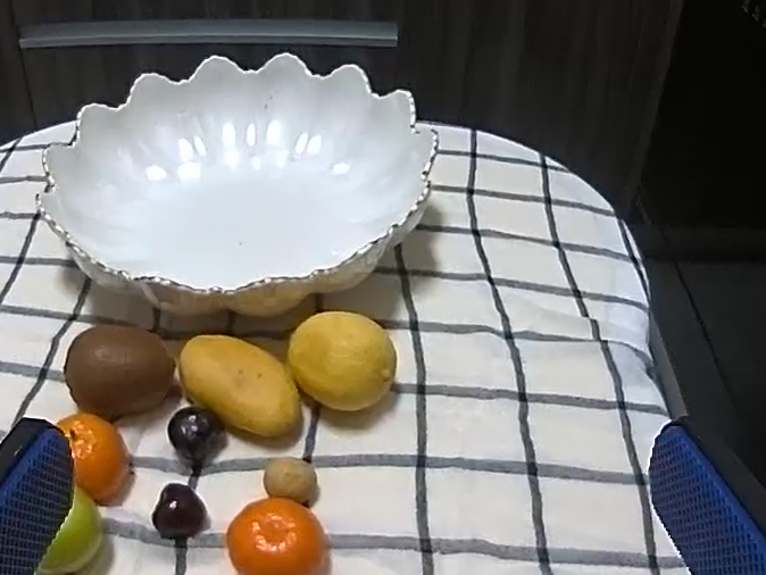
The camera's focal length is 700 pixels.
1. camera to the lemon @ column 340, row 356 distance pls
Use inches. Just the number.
14.5
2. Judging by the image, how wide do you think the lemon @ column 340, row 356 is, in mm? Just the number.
59
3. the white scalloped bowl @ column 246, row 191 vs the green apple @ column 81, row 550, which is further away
white scalloped bowl
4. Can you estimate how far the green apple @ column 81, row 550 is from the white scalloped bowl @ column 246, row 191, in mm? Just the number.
328
